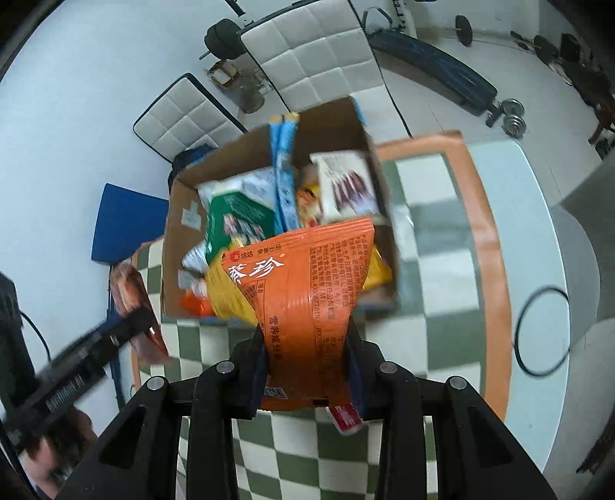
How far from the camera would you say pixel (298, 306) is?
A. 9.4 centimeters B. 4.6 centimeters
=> A. 9.4 centimeters
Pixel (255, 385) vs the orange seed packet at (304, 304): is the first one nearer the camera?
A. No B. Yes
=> B. Yes
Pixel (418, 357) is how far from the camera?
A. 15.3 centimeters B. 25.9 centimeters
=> B. 25.9 centimeters
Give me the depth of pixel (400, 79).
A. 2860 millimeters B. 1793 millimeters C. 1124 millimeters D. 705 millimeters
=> C. 1124 millimeters
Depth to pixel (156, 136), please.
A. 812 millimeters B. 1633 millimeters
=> A. 812 millimeters
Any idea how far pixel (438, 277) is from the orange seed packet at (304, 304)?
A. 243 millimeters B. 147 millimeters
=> A. 243 millimeters
